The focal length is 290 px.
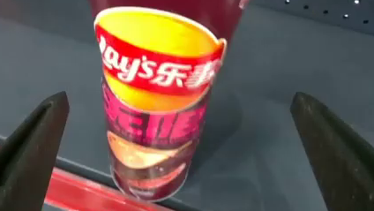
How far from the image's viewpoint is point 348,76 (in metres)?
0.352

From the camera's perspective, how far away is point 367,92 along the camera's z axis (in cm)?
34.1

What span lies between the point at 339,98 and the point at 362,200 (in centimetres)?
27.3

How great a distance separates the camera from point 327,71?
13.81 inches

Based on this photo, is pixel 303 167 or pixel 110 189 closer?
pixel 110 189

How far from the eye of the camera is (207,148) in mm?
264

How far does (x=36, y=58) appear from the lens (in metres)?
0.298

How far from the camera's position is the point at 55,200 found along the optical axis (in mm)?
237

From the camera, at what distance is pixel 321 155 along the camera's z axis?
0.105 metres

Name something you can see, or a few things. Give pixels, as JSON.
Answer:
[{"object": "can", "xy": [157, 94]}]

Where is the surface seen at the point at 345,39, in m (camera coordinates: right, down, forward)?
(0.199, -0.084, 0.392)

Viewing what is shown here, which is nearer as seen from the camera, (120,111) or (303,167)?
(120,111)

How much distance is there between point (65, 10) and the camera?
353 millimetres

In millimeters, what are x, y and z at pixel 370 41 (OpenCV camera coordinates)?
(233, -81, 397)

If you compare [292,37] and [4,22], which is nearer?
[4,22]

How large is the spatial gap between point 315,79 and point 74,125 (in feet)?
0.864

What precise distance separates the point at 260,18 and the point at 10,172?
36.9 centimetres

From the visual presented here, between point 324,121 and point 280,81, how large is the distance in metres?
0.232
